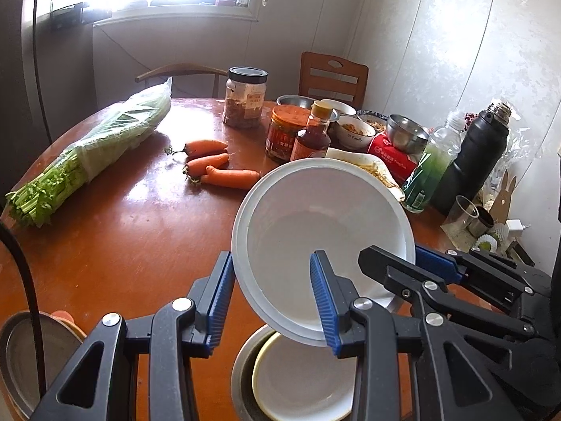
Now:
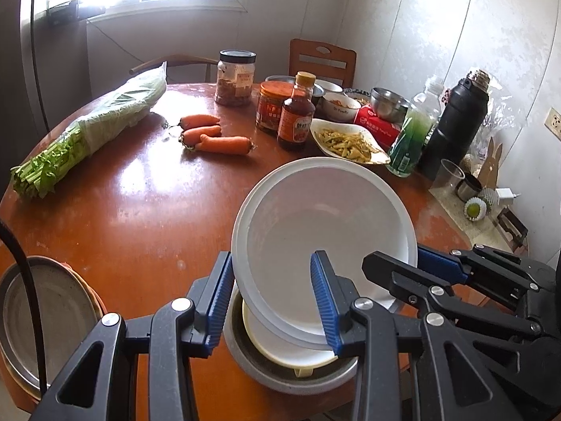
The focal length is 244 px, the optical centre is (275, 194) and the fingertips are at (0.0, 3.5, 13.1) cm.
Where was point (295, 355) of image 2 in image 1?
[299, 413]
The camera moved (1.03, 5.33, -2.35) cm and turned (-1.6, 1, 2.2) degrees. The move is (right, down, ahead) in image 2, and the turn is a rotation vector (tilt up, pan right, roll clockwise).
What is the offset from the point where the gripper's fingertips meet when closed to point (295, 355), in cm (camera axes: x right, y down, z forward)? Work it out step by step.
In image 1: (299, 413)
Lens distortion: too large to triangulate
Depth by eye ≈ 18.4 cm
Right of the camera ≈ 1.8 cm
Down from the camera ≈ 14.5 cm
From the fingertips = (right, down, depth) - fingertips = (1.8, 14.5, 18.4) - (0.0, 3.5, 13.1) = (1.8, 11.0, 5.3) cm
Between the fingers? no
